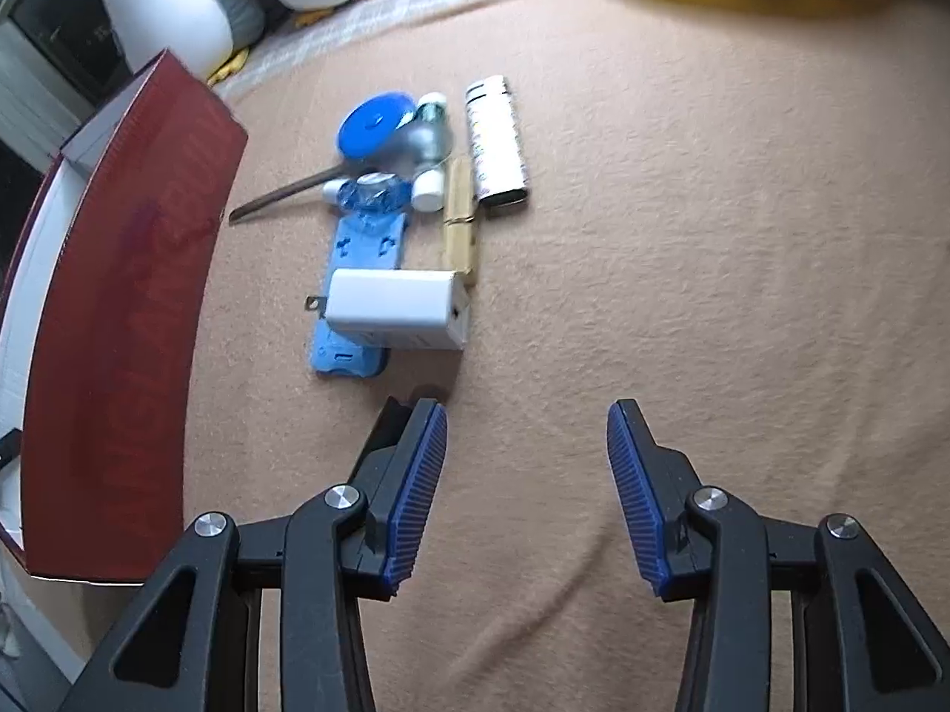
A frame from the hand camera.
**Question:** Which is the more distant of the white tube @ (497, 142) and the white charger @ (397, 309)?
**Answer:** the white tube

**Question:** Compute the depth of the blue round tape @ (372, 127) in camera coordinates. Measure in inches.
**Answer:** 9.1 in

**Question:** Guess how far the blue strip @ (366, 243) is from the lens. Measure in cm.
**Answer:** 20.5 cm

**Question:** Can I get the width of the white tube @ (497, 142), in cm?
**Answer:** 2.4 cm

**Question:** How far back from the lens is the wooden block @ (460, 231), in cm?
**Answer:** 19.1 cm

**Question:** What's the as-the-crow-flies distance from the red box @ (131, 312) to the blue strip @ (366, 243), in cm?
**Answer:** 13.7 cm

